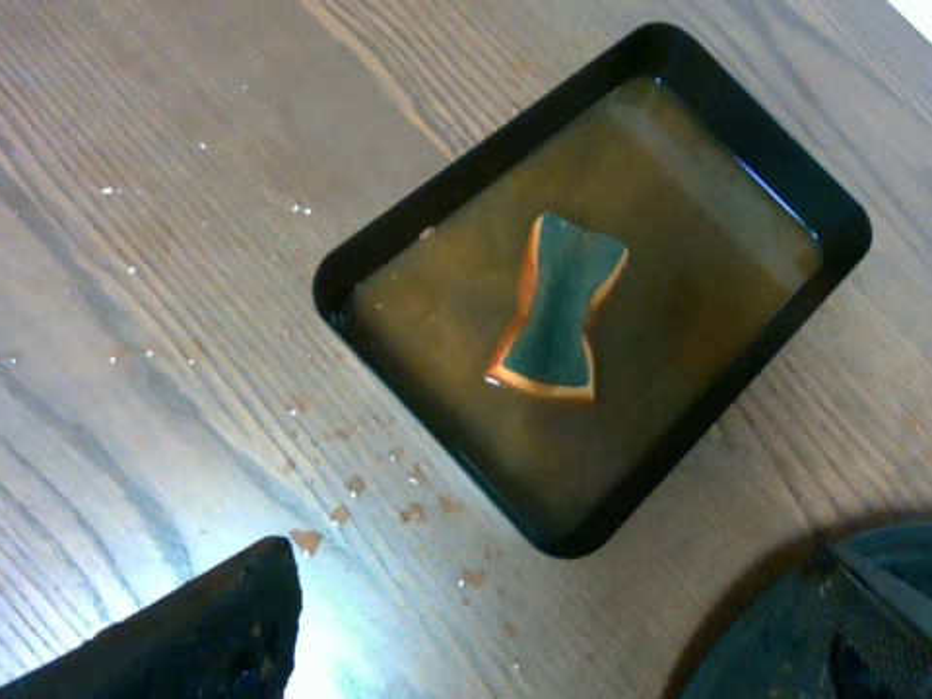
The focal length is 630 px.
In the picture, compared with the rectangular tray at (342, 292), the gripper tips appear lower.
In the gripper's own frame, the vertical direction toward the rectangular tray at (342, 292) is down.
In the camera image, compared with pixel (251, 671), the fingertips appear higher.
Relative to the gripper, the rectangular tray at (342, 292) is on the left.
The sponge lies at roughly 32 centimeters from the camera.
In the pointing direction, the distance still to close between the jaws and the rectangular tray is 23 centimeters.
